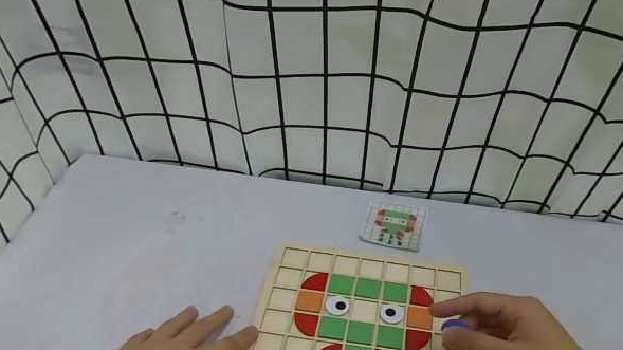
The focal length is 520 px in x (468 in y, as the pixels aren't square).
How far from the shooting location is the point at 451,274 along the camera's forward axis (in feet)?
1.854

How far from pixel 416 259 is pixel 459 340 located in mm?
172

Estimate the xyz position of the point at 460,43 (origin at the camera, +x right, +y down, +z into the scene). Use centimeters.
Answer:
(14.4, -14.0, 49.9)

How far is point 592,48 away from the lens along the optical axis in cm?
48.9

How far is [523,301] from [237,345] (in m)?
0.258

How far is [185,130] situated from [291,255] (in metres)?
0.227

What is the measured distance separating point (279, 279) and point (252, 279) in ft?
0.097

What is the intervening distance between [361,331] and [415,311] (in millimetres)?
64

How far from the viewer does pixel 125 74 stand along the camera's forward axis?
2.017ft

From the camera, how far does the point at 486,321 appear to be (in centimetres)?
42.9

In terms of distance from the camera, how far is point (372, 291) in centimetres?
54.5

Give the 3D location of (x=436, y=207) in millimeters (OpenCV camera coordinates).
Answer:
(163, 47, 656)

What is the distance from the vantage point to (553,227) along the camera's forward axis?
0.629 meters

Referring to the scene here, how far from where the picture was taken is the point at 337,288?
548mm

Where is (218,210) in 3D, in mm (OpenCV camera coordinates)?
(-114, 50, 642)

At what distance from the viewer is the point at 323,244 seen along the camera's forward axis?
59.6 cm

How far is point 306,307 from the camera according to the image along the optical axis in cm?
53.0

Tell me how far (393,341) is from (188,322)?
202mm
